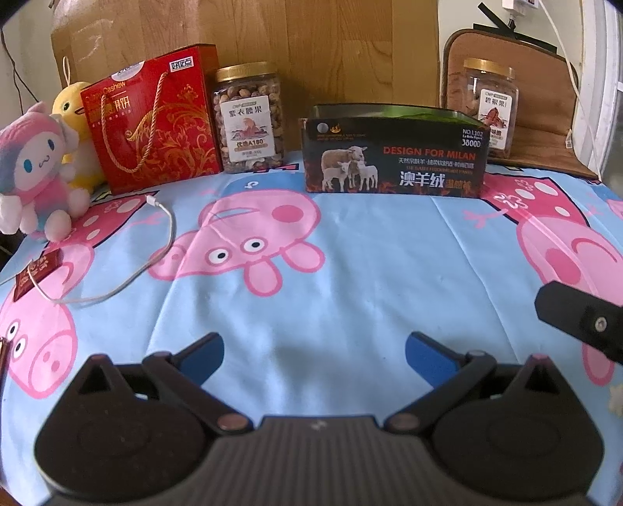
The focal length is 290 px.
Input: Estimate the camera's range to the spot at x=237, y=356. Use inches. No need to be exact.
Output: 6
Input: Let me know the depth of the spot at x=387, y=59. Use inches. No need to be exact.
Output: 16
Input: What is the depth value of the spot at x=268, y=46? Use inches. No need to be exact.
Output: 15
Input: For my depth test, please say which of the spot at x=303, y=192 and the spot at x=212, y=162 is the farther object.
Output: spot at x=212, y=162
